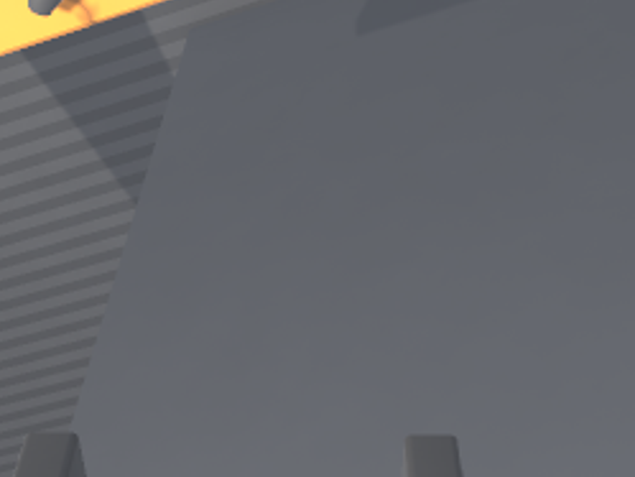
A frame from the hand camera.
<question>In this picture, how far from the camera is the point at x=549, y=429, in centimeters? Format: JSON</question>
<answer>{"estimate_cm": 59.0}</answer>
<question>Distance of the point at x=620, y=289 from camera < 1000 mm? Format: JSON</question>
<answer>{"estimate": true}</answer>
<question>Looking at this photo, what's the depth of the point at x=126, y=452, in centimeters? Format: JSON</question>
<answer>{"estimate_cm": 70.0}</answer>
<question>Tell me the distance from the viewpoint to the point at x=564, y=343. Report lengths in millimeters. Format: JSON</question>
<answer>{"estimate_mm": 638}</answer>
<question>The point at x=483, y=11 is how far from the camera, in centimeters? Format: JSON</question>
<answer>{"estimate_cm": 102.8}</answer>
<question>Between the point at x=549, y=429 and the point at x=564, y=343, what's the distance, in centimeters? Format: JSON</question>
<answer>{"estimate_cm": 6.9}</answer>
